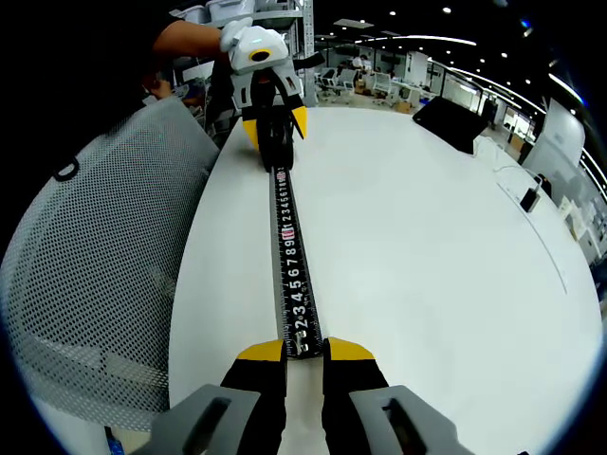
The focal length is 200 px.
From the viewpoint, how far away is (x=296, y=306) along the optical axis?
0.441ft

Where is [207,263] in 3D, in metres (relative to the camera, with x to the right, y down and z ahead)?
(-0.091, 0.022, 0.170)

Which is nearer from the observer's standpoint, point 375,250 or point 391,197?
point 375,250

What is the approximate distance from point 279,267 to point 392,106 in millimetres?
4264

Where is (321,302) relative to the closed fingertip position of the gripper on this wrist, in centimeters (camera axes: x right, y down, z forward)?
(0.8, -1.4, 2.2)

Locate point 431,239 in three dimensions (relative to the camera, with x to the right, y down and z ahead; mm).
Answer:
(134, -1, 185)

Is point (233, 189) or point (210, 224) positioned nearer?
point (210, 224)

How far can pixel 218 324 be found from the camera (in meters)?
0.134

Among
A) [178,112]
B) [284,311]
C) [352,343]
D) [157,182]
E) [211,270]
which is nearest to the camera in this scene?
[352,343]

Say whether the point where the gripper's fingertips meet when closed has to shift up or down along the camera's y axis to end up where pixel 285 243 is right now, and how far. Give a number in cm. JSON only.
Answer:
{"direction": "up", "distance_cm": 5.9}

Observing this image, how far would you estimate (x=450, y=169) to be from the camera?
28.9cm

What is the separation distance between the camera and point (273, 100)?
9.94 inches

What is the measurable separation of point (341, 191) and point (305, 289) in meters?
0.136

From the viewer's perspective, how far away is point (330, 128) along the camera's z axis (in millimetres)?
376

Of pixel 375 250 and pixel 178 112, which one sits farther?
pixel 178 112

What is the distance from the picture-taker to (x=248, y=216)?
0.208 m

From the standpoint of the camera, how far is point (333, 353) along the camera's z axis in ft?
0.278

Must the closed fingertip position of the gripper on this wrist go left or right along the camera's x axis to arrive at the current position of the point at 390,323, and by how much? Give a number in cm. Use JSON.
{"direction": "right", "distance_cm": 6.0}

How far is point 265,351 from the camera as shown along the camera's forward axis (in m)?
0.084

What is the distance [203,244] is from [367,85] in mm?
4649

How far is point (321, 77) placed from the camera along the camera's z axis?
3.124 meters

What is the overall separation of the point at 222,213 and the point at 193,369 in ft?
0.536

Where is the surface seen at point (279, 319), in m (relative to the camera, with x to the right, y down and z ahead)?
(-0.019, 0.059, 0.139)

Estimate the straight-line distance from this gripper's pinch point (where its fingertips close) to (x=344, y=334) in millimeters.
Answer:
25

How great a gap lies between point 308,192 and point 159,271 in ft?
0.628

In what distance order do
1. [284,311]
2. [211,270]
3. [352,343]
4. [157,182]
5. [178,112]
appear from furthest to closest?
[178,112] → [157,182] → [211,270] → [284,311] → [352,343]

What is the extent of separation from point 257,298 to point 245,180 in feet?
0.554
